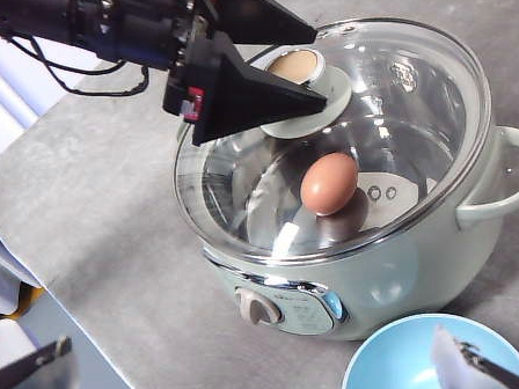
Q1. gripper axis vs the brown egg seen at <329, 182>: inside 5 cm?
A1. nope

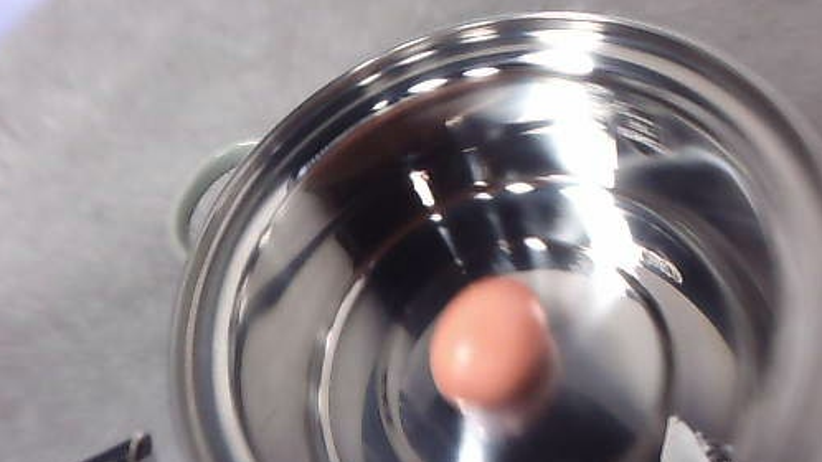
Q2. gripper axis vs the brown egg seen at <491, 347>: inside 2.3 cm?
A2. nope

